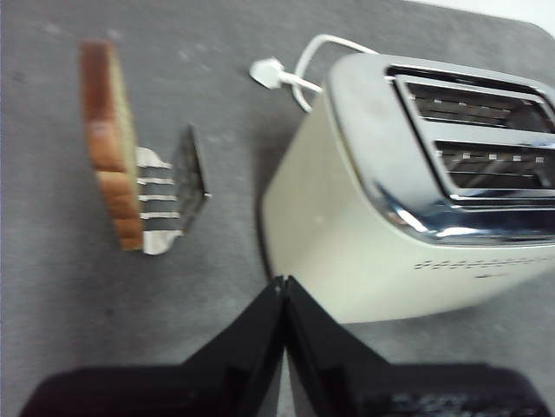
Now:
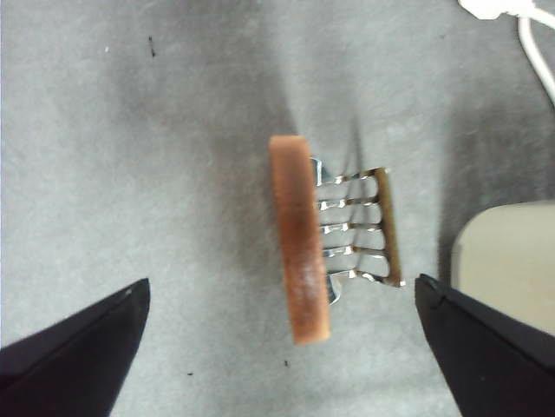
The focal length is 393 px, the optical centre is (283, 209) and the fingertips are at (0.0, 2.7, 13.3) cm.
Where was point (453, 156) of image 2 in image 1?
[260, 158]
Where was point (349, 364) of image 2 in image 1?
[176, 311]
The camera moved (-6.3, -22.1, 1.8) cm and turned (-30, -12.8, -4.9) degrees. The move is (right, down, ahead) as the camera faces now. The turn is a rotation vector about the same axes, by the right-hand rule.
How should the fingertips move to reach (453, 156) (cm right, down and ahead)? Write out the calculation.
In image 1: (260, 158)
Lens distortion: small
Without the rotation = (260, 158) rotated by (30, 12.8, 4.9) degrees = (372, -93)
Parallax in y = -93 - 156 = -249 px
Pixels from centre = -93 - 209 = -302 px
Depth = (focal length * move down - pixels from centre * move ahead) / parallax = (393 * (-22.1) - (-302) * 1.8) / (-249) = (-8685.3 - (-543.6)) / (-249) = -8141.7 / (-249) = 32.7 cm
Right of the camera = (x - centre x) * depth / focal length = (453 - 283) * 32.7 / 393 = 14.1 cm
Down from the camera = (y - centre y) * depth / focal length = (156 - 209) * 32.7 / 393 = -4.4 cm
Offset = (right, down, depth) - fingertips = (14.1, -4.4, 32.7) - (0.0, 2.7, 13.3) = (14.1, -7.1, 19.4) cm
Between the fingers? no
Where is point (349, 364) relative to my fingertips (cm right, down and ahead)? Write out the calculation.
In image 1: (176, 311)
Lens distortion: small
Without the rotation = (176, 311) rotated by (30, 12.8, 4.9) degrees = (268, 94)
Parallax in y = 94 - 364 = -270 px
Pixels from centre = 94 - 209 = -115 px
Depth = (focal length * move down - pixels from centre * move ahead) / parallax = (393 * (-22.1) - (-115) * 1.8) / (-270) = (-8685.3 - (-207)) / (-270) = -8478.3 / (-270) = 31.4 cm
Right of the camera = (x - centre x) * depth / focal length = (349 - 283) * 31.4 / 393 = 5.3 cm
Down from the camera = (y - centre y) * depth / focal length = (364 - 209) * 31.4 / 393 = 12.4 cm
Offset = (right, down, depth) - fingertips = (5.3, 12.4, 31.4) - (0.0, 2.7, 13.3) = (5.3, 9.7, 18.1) cm
Between the fingers? no
